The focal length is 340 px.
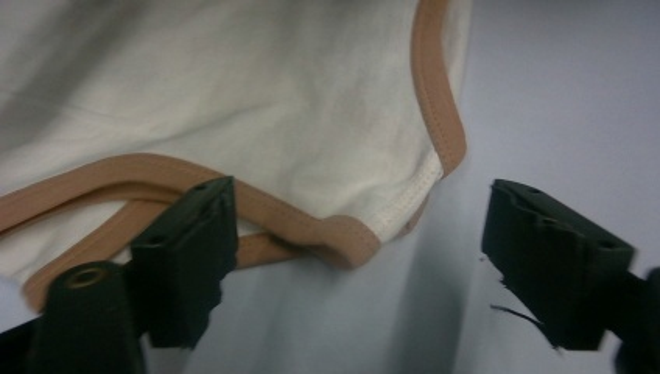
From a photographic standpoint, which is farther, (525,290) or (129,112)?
(129,112)

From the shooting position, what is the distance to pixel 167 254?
0.06 m

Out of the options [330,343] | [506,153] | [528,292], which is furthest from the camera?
[506,153]

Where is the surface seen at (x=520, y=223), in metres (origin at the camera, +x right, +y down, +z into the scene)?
(0.044, 0.008, 0.077)

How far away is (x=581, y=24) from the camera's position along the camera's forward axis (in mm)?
151

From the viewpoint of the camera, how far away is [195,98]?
5.51 inches

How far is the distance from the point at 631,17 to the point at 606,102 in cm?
5.1

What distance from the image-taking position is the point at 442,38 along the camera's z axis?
0.15 m

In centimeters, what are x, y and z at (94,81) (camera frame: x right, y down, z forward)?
(-10.2, -4.6, 14.5)

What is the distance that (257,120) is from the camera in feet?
0.44

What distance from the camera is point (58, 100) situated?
5.59 inches

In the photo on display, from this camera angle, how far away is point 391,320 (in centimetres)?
10.6

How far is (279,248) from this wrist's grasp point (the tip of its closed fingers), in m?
0.03

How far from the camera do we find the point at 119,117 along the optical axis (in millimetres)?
138

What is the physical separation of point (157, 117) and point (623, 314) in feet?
0.51

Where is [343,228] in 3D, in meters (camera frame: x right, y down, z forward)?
(0.004, 0.013, 0.111)

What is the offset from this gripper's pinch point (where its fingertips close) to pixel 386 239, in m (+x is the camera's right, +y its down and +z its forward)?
(0.010, 0.010, 0.003)

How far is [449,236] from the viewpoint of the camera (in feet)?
0.38

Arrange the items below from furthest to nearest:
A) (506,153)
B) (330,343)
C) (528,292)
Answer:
(506,153)
(330,343)
(528,292)

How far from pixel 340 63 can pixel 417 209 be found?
0.235 ft

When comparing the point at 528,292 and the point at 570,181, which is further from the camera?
the point at 570,181

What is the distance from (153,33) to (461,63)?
139mm

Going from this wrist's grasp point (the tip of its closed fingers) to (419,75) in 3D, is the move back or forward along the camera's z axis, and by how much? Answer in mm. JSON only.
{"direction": "forward", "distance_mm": 27}

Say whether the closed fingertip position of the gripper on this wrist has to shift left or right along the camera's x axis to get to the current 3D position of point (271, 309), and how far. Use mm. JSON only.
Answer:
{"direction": "left", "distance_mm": 28}

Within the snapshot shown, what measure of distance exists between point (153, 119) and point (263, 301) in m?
0.09

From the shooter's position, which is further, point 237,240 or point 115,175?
point 115,175

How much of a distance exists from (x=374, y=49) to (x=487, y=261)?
9.8 cm
